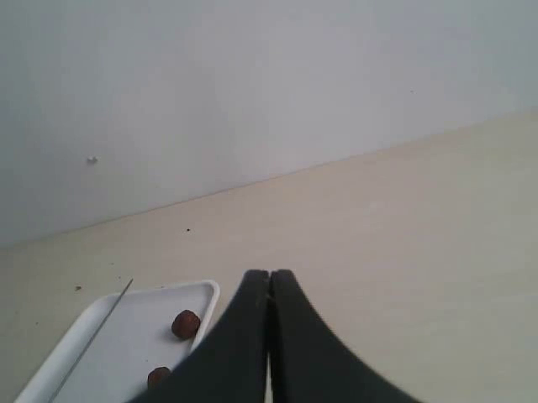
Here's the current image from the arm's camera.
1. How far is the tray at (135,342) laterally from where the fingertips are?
left by 5.4 in
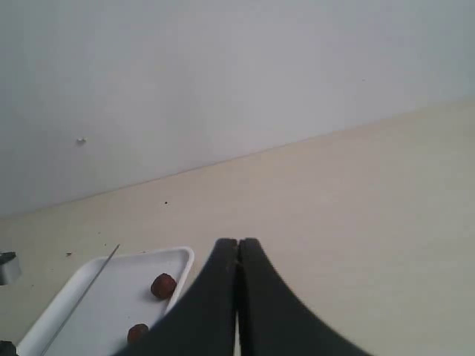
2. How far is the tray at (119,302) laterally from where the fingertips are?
left by 5.4 in
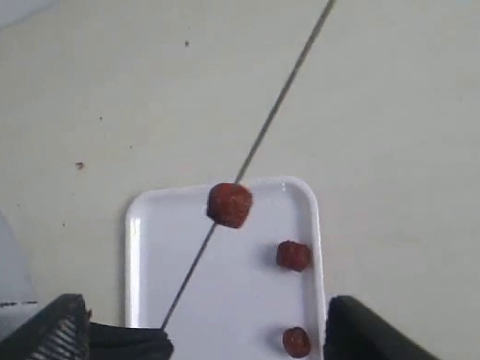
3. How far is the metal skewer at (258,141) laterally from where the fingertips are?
right by 2.1 in
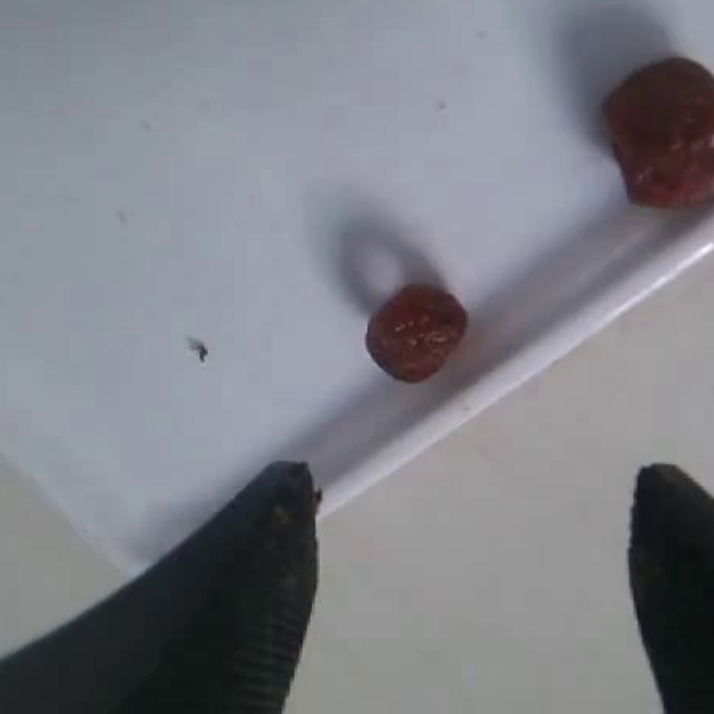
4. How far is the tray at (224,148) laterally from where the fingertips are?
left by 2.2 in
